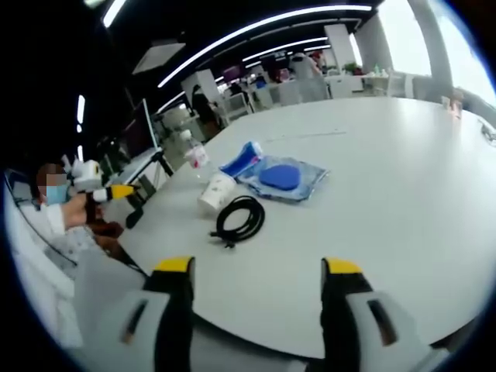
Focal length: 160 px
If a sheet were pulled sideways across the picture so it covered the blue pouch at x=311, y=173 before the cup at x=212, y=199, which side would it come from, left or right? Right
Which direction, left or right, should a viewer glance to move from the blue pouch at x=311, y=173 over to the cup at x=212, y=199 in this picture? Left
